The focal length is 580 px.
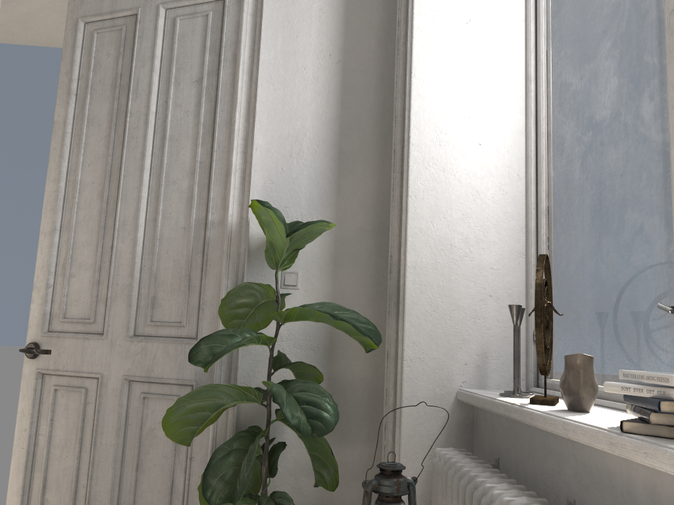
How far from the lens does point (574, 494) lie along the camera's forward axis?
1357mm

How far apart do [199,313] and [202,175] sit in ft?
2.04

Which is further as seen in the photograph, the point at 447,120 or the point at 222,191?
the point at 222,191

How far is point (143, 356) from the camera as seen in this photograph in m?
2.55

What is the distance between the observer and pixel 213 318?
2471 mm

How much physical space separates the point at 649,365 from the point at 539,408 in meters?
0.30

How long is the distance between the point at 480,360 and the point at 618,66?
3.52ft

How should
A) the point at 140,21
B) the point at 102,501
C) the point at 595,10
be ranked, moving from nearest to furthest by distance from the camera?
the point at 595,10 < the point at 102,501 < the point at 140,21

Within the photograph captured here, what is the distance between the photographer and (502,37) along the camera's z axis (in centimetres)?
233

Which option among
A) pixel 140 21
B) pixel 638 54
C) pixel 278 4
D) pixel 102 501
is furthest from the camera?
pixel 140 21

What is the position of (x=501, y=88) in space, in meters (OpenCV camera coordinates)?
(0.65, -0.67, 2.30)

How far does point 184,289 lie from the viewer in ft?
8.38

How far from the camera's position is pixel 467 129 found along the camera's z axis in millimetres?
2266

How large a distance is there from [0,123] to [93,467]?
4192cm

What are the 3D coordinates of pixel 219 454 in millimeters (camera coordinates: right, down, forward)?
(-382, 641, 1896)

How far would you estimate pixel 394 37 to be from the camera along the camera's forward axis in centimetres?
270

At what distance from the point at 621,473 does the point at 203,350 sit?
1.27 metres

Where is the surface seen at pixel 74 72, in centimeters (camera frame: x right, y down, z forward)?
(-133, -94, 295)

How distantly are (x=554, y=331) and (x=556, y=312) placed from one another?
1.30 ft

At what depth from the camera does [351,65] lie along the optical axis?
266 cm

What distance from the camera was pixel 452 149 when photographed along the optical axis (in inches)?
88.5

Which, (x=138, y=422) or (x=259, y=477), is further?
(x=138, y=422)

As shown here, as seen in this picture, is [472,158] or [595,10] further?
[472,158]
